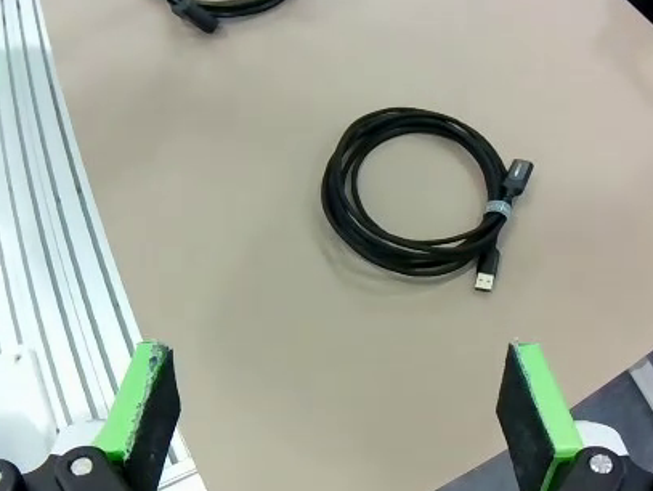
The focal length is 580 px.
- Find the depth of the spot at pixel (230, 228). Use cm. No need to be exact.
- Looks like 45 centimetres.
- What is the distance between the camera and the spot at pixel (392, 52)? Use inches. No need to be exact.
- The spot at pixel (392, 52) sits about 21 inches away.
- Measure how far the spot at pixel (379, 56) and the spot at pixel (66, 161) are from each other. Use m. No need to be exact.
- ~0.41 metres
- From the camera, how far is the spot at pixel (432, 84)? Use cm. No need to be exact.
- About 51 centimetres from the camera.
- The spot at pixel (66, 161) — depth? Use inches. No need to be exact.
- Somewhere near 27 inches.
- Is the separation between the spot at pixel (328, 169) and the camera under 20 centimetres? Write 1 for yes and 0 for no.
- 0
